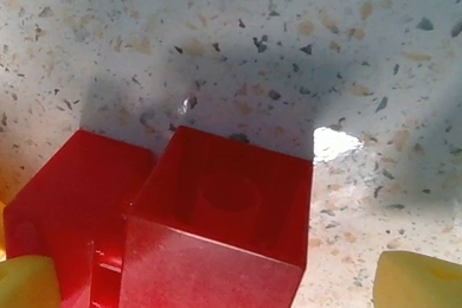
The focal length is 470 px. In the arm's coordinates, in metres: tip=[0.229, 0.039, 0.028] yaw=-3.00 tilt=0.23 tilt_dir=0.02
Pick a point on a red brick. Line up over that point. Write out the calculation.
Red brick: at (211, 263)
Where the gripper would land: (214, 274)
Error right in the picture: about 0.002 m
Error up in the picture: about 0.011 m
Picture right, in the arm's axes = (cos(yaw), sin(yaw)) = (cos(-3.00), sin(-3.00)) = (-0.990, -0.141)
Picture up, in the arm's axes = (-sin(yaw), cos(yaw)) = (0.141, -0.990)
Move = error right * picture right + error up * picture up = 0.002 * (-0.990, -0.141) + 0.011 * (0.141, -0.990) = (0.000, -0.011) m
New position = tip + move = (0.229, 0.039) + (0.000, -0.011) = (0.229, 0.028) m
Length of the move = sqrt(0.000^2 + (-0.011)^2) = 0.011 m
Lined up already (within 0.02 m)? 0.011 < 0.02, so yes
